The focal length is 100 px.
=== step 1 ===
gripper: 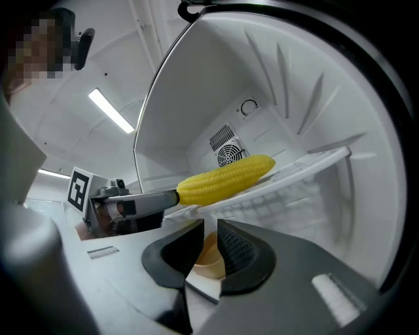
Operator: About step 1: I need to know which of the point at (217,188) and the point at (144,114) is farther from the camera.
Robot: the point at (144,114)
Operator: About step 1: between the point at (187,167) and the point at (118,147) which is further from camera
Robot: the point at (118,147)
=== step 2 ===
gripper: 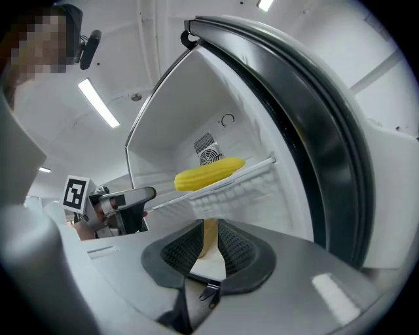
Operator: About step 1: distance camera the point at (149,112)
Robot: 7.5 inches
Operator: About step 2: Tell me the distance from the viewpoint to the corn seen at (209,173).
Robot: 7.8 inches
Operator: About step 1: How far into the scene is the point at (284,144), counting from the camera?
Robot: 7.5 inches
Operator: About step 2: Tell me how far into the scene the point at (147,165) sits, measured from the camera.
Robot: 13.4 inches
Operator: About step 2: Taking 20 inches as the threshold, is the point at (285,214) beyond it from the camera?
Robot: no
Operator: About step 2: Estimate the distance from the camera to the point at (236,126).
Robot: 11.7 inches
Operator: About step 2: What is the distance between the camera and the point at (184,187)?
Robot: 8.1 inches
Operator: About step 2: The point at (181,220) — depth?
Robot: 14.0 inches
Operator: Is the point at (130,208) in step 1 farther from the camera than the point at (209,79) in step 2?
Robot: no
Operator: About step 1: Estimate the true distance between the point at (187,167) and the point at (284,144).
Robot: 13.2 inches
